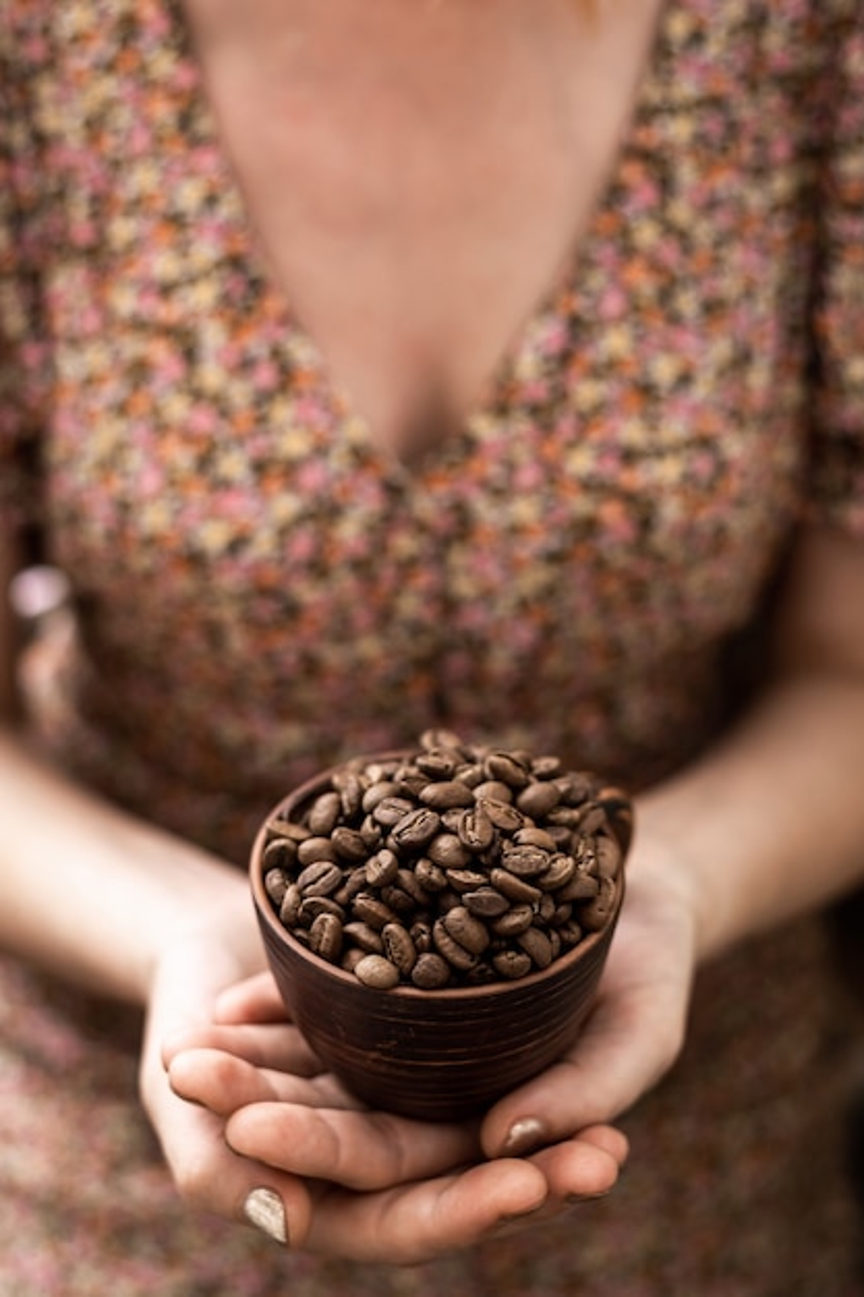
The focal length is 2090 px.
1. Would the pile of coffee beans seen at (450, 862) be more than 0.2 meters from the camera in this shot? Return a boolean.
True
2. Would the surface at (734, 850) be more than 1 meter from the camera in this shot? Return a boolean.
False
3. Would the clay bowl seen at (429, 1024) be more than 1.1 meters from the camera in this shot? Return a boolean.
False
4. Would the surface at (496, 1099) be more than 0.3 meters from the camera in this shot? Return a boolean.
True
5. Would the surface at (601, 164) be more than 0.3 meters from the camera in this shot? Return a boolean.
True
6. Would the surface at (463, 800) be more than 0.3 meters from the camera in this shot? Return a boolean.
True
